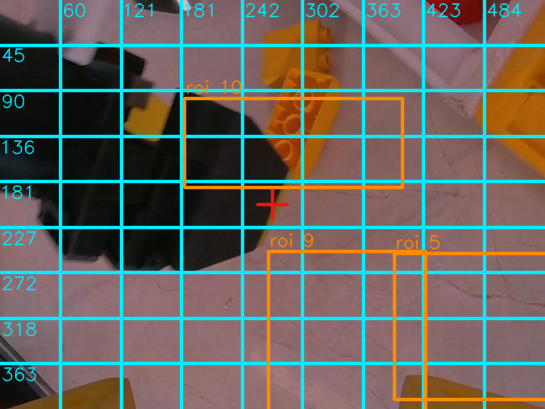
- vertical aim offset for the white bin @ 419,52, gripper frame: Up 0.070m
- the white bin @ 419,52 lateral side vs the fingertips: Right
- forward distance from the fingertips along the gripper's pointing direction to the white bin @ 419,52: 0.147m
